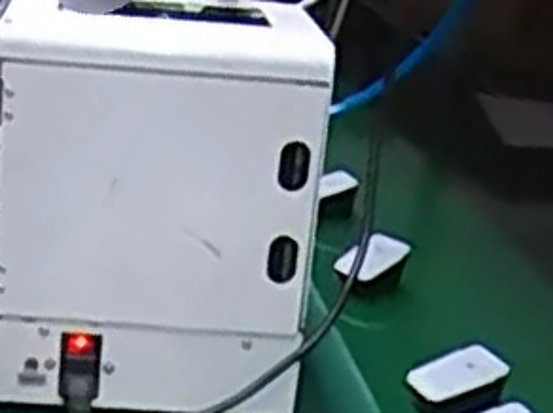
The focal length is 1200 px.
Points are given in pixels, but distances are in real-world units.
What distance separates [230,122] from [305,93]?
5.2 cm

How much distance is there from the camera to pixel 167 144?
78.6cm

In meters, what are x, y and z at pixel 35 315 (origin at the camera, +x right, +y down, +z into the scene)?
(-0.163, 0.074, 0.802)

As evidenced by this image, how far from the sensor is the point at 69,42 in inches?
29.83

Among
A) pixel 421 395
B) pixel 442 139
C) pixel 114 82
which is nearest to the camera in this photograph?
pixel 114 82

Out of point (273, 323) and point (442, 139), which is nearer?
point (273, 323)

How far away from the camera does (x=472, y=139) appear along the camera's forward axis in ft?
6.280

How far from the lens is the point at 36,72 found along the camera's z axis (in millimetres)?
761

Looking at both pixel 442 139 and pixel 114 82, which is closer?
pixel 114 82

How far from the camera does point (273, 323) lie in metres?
0.827

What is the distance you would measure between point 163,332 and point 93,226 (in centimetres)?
8.8

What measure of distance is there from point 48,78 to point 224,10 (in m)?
0.153

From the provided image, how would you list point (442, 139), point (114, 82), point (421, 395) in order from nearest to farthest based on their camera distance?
point (114, 82) < point (421, 395) < point (442, 139)

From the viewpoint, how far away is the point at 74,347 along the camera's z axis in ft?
2.680

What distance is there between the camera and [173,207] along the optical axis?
2.627 ft

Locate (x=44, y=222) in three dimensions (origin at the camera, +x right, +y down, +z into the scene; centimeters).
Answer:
(-15.4, 1.1, 79.0)

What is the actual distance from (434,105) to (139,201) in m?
1.361

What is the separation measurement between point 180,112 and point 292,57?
0.080m

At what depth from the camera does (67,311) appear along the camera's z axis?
80.8 cm

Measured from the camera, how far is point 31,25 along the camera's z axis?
2.486 feet

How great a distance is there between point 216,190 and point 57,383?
0.176m

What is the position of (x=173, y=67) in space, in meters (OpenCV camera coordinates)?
(-0.066, -0.089, 0.769)

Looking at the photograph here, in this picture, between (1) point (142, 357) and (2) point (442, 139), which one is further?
(2) point (442, 139)
